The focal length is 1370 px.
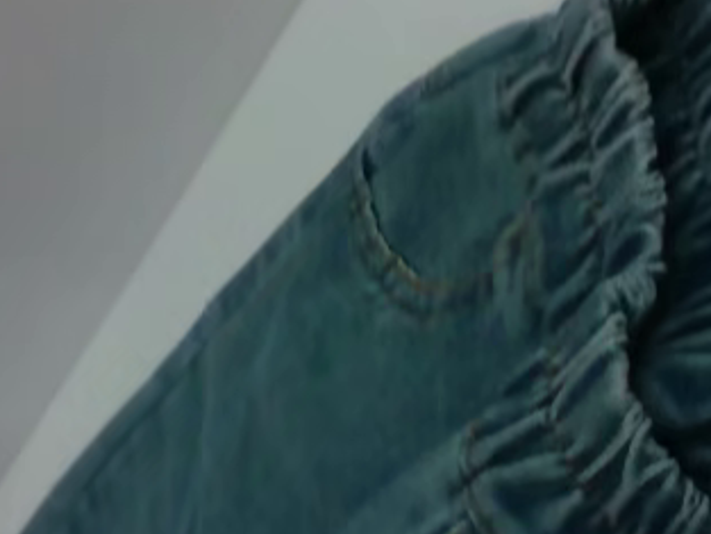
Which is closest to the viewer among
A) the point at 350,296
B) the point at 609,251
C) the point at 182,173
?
the point at 609,251

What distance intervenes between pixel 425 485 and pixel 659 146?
0.292ft

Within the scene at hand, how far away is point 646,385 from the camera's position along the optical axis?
268mm

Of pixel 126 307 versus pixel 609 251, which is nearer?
pixel 609 251

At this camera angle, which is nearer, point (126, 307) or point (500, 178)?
point (500, 178)

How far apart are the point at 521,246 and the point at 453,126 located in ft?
0.167

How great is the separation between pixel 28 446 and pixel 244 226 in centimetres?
22.1

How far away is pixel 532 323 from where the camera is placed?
1.003 ft

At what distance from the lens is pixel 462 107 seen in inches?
13.90

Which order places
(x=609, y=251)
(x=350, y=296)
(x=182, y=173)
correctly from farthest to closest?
(x=182, y=173) → (x=350, y=296) → (x=609, y=251)

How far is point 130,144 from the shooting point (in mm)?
534

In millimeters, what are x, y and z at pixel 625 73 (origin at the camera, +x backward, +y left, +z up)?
(-292, -57, 41)

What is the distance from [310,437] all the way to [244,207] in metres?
0.132

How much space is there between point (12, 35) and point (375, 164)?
0.162 m

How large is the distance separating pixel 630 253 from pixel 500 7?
123mm

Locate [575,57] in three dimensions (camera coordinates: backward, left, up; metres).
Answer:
(-0.304, -0.048, 0.046)

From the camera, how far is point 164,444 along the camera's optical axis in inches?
19.20

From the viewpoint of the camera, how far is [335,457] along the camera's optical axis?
0.379 meters

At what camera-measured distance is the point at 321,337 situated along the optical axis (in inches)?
15.96

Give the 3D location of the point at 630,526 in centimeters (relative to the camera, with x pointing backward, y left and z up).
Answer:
(-25.1, -5.0, -4.8)

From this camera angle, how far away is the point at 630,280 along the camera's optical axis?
0.889ft

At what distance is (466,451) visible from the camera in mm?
283
